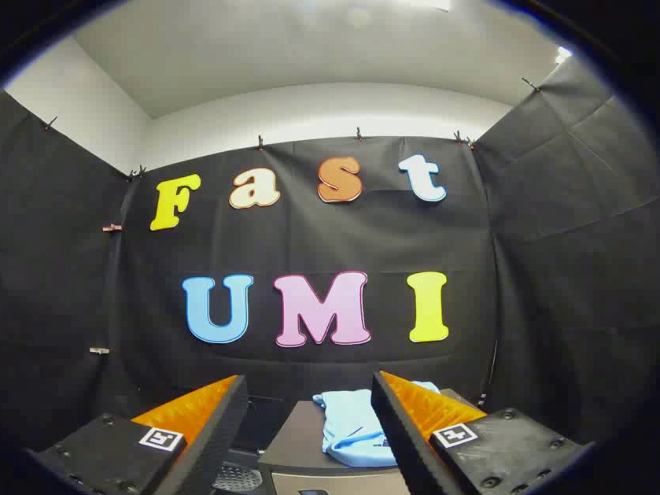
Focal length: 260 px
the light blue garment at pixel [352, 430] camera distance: 0.331 meters
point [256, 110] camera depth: 1.439 meters
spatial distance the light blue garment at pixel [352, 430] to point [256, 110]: 1.864 meters
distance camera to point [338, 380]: 0.818 meters
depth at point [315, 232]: 1.021 meters
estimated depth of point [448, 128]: 1.276 meters
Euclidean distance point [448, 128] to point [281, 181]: 1.064 meters
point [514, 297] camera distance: 0.839 meters
